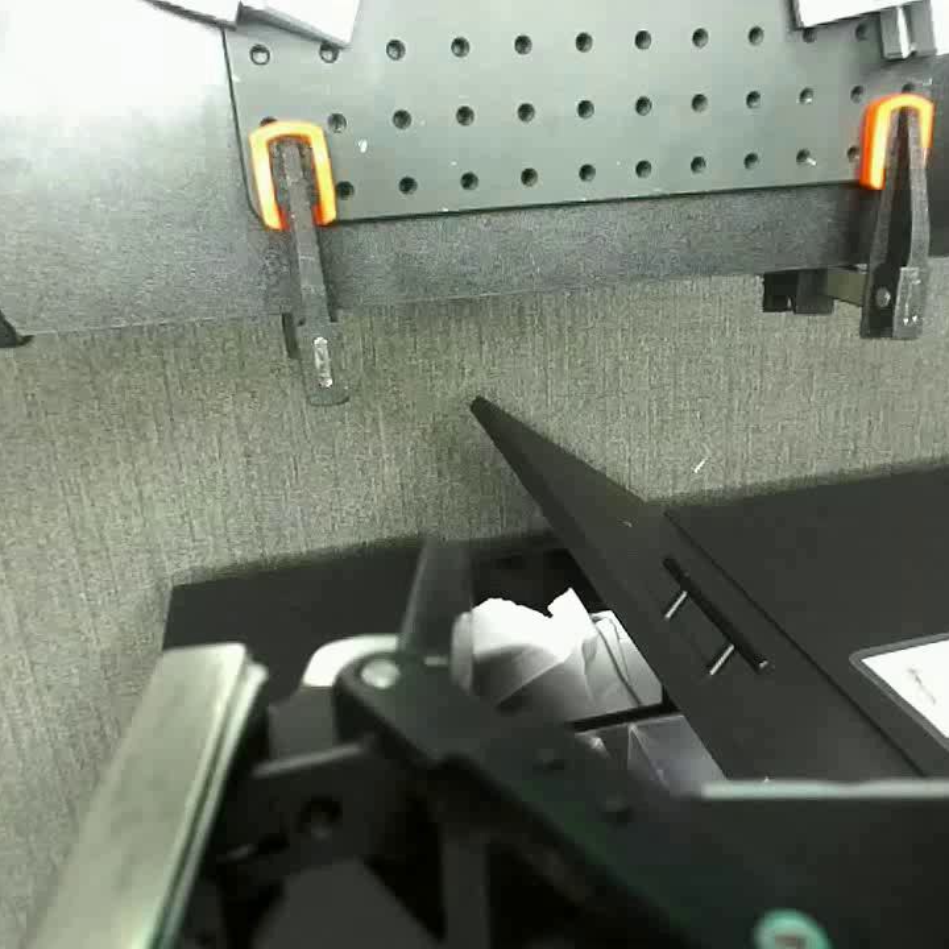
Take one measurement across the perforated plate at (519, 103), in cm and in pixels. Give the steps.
True span ≈ 29.6 cm
Edges: (238, 119), (919, 66)
Span in pixels = √((919 - 238)² + (119 - 66)²) = 683 px
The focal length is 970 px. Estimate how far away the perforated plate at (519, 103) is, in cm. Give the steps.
Depth = focal length × true span / span in pixels = 970 × 29.6 / 683 = 42.0 cm
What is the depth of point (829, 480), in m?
1.447
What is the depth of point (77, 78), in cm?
35.8
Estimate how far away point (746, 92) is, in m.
0.422
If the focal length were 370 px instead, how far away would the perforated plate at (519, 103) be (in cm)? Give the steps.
Depth = focal length × true span / span in pixels = 370 × 29.6 / 683 = 16.0 cm
